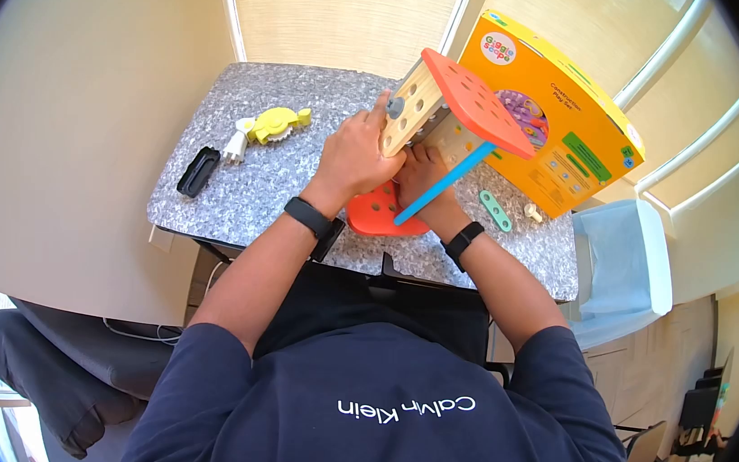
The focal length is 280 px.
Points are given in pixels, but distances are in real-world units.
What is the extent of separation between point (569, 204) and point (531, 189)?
10.3 cm

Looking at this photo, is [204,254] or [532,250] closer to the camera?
[532,250]

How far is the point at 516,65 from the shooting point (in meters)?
0.364

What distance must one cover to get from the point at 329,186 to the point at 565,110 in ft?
1.401

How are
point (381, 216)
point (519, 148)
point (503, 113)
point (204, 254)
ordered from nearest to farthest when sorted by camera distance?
point (519, 148) → point (503, 113) → point (381, 216) → point (204, 254)

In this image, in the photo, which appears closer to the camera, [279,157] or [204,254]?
[279,157]

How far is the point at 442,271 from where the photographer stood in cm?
48.4

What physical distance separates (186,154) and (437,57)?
0.513 m

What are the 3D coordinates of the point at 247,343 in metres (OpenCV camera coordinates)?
(-0.151, 0.139, 0.299)

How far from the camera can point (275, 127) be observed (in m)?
0.490

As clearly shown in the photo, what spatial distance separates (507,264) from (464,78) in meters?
0.256

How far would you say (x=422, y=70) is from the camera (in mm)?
300

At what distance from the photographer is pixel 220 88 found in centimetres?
54.9

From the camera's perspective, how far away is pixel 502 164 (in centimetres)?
56.1

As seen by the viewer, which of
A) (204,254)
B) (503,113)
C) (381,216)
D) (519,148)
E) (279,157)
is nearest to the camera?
(519,148)

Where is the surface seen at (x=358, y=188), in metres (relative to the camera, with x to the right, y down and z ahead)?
(-0.013, -0.055, 0.357)

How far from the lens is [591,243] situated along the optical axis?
0.807 meters

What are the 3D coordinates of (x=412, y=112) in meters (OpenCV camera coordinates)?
(0.053, -0.144, 0.314)

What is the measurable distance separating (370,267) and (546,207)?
1.469ft

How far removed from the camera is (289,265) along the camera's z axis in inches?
12.80

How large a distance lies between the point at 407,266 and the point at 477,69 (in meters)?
0.386

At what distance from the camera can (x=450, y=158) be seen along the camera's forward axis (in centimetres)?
43.2

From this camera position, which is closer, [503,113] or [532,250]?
[503,113]
